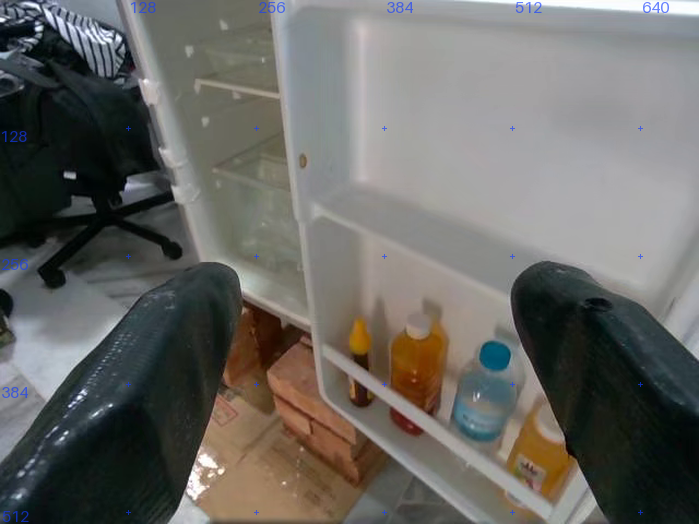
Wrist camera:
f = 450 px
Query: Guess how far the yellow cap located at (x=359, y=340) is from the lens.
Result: 58.5 cm.
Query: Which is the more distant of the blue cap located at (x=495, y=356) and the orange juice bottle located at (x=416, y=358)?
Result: It's the orange juice bottle.
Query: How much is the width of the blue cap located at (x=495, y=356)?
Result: Something like 2.9 cm.
